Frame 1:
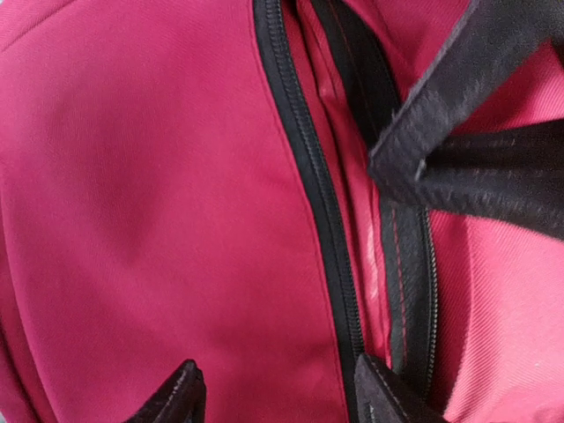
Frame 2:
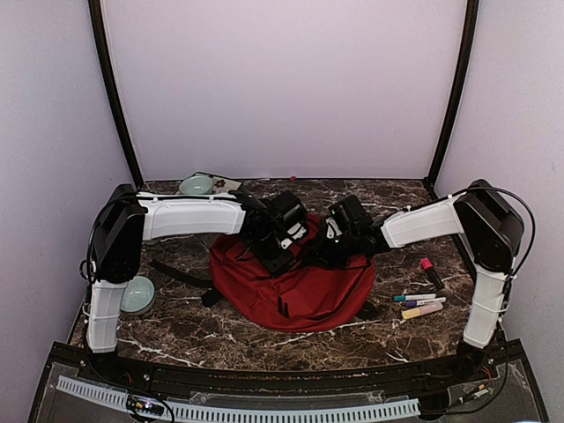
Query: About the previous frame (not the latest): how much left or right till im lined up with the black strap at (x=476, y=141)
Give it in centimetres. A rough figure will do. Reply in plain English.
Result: Compared with the fingertips, the black strap at (x=476, y=141) sits off to the side by 5 centimetres to the right.
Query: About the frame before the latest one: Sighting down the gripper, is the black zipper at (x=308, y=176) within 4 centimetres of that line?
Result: No
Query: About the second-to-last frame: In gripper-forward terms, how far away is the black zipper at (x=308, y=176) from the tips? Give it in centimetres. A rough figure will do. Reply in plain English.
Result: The approach-axis offset between the TCP and the black zipper at (x=308, y=176) is 3 centimetres.
